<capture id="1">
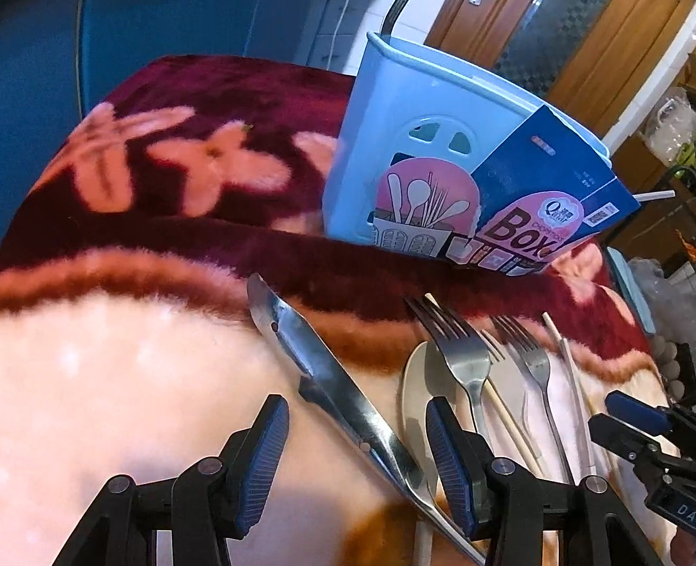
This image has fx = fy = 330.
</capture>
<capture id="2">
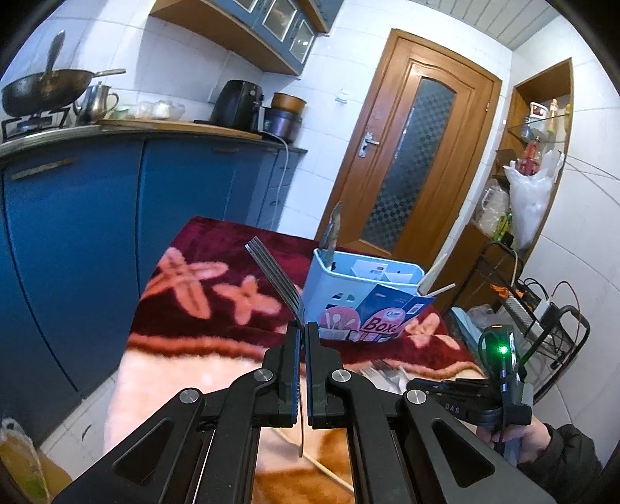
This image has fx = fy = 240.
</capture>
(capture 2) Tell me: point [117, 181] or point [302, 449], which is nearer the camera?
When point [117, 181] and point [302, 449] are compared by distance to the camera, the closer is point [302, 449].
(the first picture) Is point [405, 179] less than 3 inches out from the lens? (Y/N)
N
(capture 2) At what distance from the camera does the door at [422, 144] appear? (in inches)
The distance between the lens and the door at [422, 144] is 49.9 inches.
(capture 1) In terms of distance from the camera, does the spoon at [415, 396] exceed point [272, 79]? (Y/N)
N
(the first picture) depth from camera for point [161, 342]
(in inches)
Point [161, 342] appears at a camera distance of 4.6 inches.
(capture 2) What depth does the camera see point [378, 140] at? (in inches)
The picture puts point [378, 140] at a depth of 53.0 inches.
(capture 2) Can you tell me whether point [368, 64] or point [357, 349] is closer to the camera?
Of point [368, 64] and point [357, 349], nearest the camera position is point [357, 349].
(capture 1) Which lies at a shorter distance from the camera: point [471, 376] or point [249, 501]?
Of point [471, 376] and point [249, 501], the one in front from the camera's view is point [249, 501].
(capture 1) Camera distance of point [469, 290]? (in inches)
The depth at point [469, 290] is 7.4 inches.
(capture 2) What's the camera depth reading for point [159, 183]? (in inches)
Looking through the camera, point [159, 183] is about 21.7 inches away.
